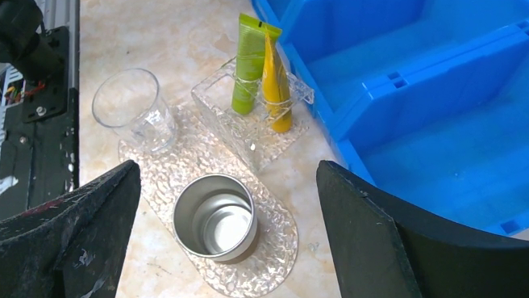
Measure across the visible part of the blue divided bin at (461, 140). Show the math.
Actual size ~ 15.4 cm
Edge pixels: (447, 60), (516, 231)
Size in pixels = sqrt((516 - 447)**2 + (231 - 60)**2) = 184 px
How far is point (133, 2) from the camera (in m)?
0.65
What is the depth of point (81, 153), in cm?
49.0
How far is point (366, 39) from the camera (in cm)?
48.6
